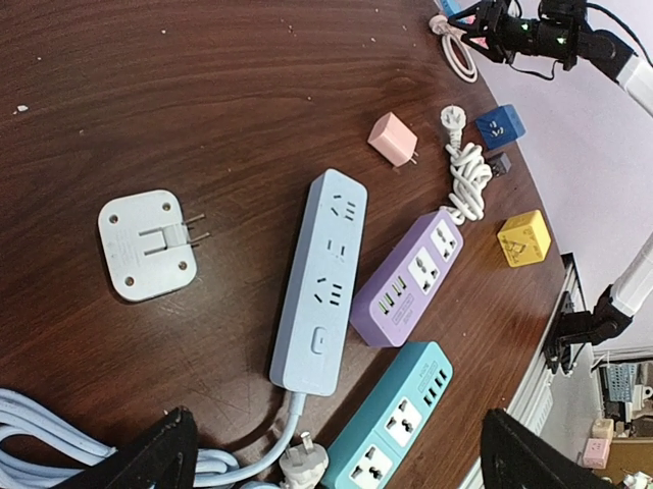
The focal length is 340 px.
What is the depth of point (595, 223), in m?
0.617
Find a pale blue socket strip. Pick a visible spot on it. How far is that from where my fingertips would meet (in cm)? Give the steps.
Where the fingertips would meet: pixel (338, 432), depth ≈ 9.3 cm
Pale blue socket strip: pixel (318, 296), depth ≈ 24.2 cm
Ahead = object depth - fingertip depth = 24.2 - 9.3 = 14.9 cm
Right of the fingertips ≈ -1.3 cm
Down from the fingertips ≈ -2.3 cm
Straight-line distance = √(ahead² + right² + down²) = √(14.9² + (-1.3)² + (-2.3)²) = 15.1 cm
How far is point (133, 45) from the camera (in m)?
0.216
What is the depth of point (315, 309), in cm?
23.8
